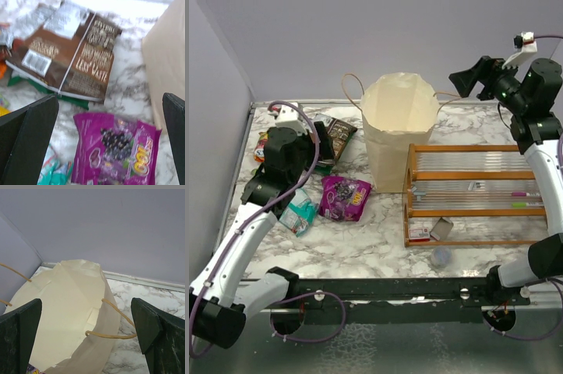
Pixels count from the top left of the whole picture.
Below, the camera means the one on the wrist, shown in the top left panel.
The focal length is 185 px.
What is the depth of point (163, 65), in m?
0.372
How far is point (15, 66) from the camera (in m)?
0.283
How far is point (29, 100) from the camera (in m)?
0.402
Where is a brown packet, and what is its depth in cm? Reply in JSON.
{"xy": [72, 55], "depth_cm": 34.6}
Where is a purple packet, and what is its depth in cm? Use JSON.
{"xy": [115, 147], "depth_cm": 35.2}
